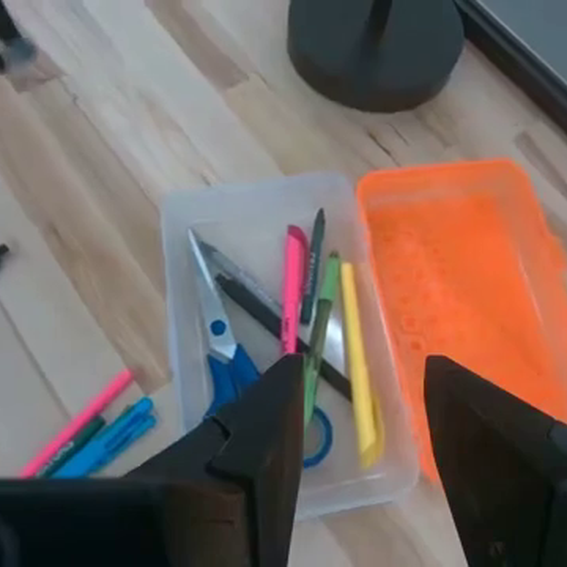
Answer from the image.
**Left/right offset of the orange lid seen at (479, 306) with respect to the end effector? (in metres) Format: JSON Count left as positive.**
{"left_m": -0.107}

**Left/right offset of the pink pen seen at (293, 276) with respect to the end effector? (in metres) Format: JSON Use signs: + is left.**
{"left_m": 0.027}

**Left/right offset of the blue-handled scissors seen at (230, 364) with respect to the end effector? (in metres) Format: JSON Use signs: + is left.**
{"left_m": 0.067}

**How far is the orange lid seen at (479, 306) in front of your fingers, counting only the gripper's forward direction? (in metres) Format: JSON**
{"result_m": 0.250}

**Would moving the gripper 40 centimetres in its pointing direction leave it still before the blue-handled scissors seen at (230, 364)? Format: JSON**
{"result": false}

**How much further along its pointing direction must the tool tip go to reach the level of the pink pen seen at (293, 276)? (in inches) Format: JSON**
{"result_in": 9.2}

